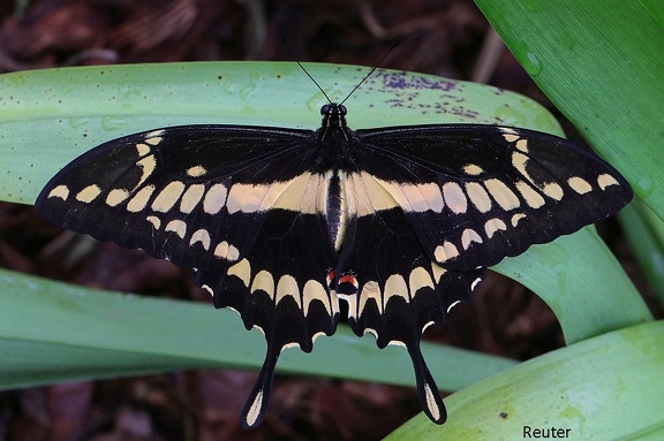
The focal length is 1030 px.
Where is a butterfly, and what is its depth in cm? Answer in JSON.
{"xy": [336, 220], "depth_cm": 21.4}
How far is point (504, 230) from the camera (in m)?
0.197
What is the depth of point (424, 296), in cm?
20.9
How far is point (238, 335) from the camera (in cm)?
22.5
